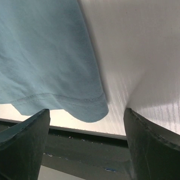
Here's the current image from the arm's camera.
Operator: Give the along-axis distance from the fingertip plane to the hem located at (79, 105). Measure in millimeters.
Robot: Approx. 6 mm.
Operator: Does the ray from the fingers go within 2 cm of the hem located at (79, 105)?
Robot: Yes.
